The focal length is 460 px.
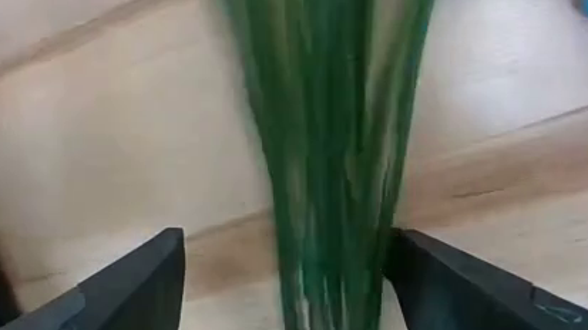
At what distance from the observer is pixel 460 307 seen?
81 millimetres

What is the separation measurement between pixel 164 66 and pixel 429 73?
58 mm

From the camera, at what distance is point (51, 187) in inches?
4.40

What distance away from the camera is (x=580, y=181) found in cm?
10.2

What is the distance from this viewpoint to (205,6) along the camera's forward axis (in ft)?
0.330

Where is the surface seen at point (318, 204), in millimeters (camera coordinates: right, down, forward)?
(5, 9, 105)

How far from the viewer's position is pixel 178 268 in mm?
95

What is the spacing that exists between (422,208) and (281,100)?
1.56 inches

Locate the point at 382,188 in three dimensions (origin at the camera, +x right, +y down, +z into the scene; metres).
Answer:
(0.019, 0.005, 0.105)

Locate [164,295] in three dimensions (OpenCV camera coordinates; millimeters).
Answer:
(-24, 24, 84)

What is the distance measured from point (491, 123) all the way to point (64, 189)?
101 millimetres

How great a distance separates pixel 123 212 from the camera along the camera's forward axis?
0.366 feet

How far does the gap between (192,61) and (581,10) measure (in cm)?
8.0

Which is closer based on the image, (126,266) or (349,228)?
(126,266)

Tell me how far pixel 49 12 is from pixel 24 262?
0.065 metres

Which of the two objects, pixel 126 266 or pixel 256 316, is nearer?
pixel 126 266

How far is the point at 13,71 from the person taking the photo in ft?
0.350

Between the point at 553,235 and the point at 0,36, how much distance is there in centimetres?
13.5

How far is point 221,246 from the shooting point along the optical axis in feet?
0.365

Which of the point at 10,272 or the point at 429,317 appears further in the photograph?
the point at 10,272

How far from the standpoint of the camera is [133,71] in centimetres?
10.5
